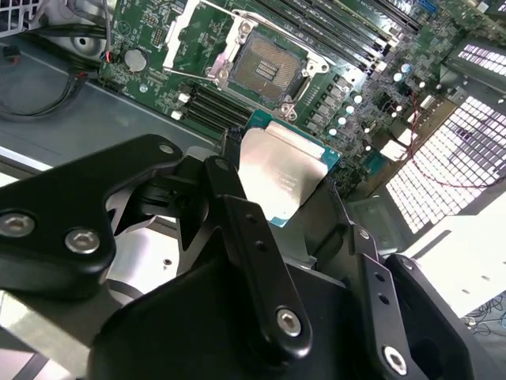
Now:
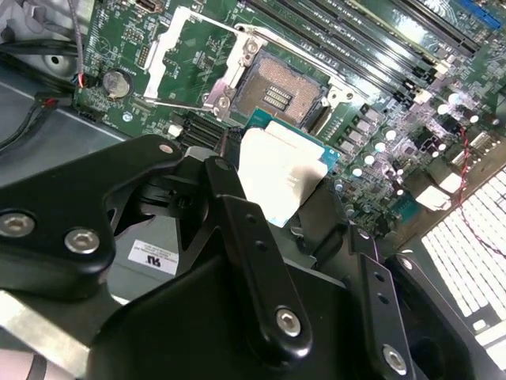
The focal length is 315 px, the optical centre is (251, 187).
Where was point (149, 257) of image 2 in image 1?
hidden
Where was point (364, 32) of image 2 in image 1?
[333, 15]
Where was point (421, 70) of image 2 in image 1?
[378, 45]
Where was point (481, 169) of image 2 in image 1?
[429, 124]
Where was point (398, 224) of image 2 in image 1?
[369, 177]
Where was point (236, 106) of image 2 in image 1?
[233, 77]
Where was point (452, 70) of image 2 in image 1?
[403, 46]
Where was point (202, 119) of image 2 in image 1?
[205, 88]
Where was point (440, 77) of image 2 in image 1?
[394, 51]
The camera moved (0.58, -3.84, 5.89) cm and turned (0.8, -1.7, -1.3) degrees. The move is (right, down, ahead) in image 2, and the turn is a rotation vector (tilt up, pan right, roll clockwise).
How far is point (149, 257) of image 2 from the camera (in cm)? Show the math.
In image 1: hidden, so can't triangulate
Estimated depth: about 19.1 cm
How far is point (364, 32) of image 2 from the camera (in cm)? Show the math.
In image 1: (333, 15)
Lens distortion: small
Without the rotation = (333, 15) rotated by (-0.8, 1.7, 1.3) degrees = (346, 21)
Disparity in x = 346 - 364 = -18 px
Pixels from centre = 346 - 251 = 95 px
Depth = (focal length * move right - pixels from centre * move ahead) / disparity = (315 * 0.58 - 95 * 5.89) / (-18) = (182.7 - 559.55) / (-18) = -376.85 / (-18) = 20.9 cm
